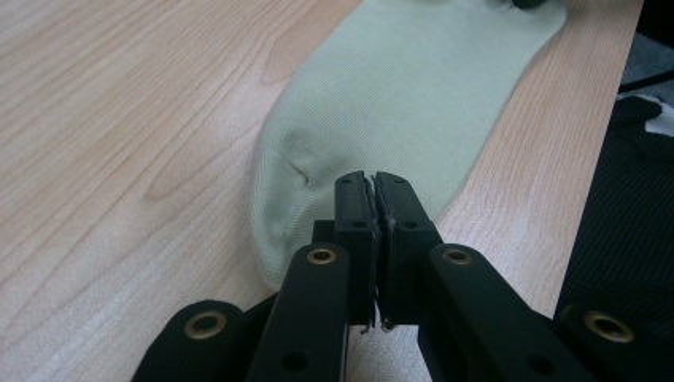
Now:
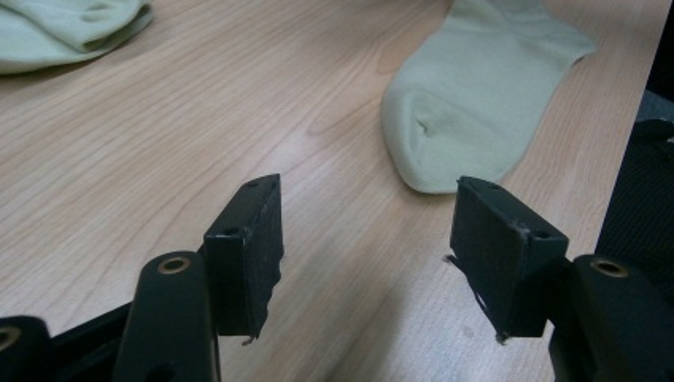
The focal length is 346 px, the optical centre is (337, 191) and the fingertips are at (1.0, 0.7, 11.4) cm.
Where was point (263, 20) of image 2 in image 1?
[98, 10]
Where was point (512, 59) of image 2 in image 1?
[454, 49]
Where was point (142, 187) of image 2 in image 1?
out of view
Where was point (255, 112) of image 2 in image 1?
[67, 170]
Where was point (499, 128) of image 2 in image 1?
[427, 159]
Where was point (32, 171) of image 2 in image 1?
out of view
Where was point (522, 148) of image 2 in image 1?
[454, 189]
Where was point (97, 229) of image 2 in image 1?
out of view
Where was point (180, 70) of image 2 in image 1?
out of view
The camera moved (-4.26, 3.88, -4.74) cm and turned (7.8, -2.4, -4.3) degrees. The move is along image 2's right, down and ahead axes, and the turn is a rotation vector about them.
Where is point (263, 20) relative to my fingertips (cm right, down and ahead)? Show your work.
In image 1: (98, 10)
Lens distortion: small
Corrected for the turn = (98, 10) rotated by (-7.8, 2.4, 4.3) degrees = (143, 55)
Shift in x = 143 − 263 = -120 px
Pixels from centre = 143 − 337 = -194 px
Depth = (focal length × move right − pixels from centre × move ahead) / shift = (346 × (-4.26) − (-194) × (-4.74)) / (-120) = (-1473.96 − 919.56) / (-120) = -2393.52 / (-120) = 19.9 cm
Right of the camera = (x − centre x) × depth / focal length = (263 − 337) × 19.9 / 346 = -4.3 cm
Down from the camera = (y − centre y) × depth / focal length = (20 − 191) × 19.9 / 346 = -9.8 cm
Offset = (right, down, depth) − fingertips = (-4.3, -9.8, 19.9) − (1.0, 0.7, 11.4) = (-5.3, -10.5, 8.5) cm
Between the fingers? no
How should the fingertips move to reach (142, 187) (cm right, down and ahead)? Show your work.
In image 1: out of view, so can't triangulate
Depth by eye ≈ 13.1 cm
Right of the camera = (x − centre x) × depth / focal length = (142 − 337) × 13.1 / 346 = -7.4 cm
Down from the camera = (y − centre y) × depth / focal length = (187 − 191) × 13.1 / 346 = -0.2 cm
Offset = (right, down, depth) − fingertips = (-7.4, -0.2, 13.1) − (1.0, 0.7, 11.4) = (-8.4, -0.9, 1.7) cm
Between the fingers? no
